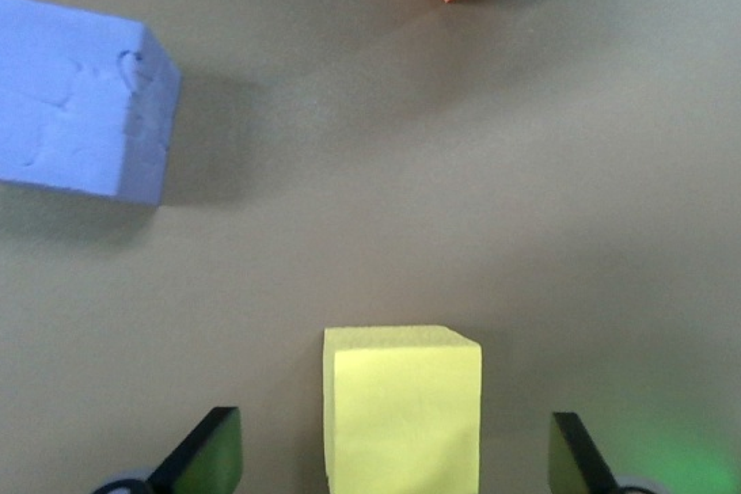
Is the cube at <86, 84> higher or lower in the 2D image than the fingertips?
Higher
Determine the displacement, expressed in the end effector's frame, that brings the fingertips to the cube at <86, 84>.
Left: 4.2 inches, then up: 4.5 inches, then forward: 0.9 inches
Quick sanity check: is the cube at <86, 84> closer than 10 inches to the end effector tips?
Yes
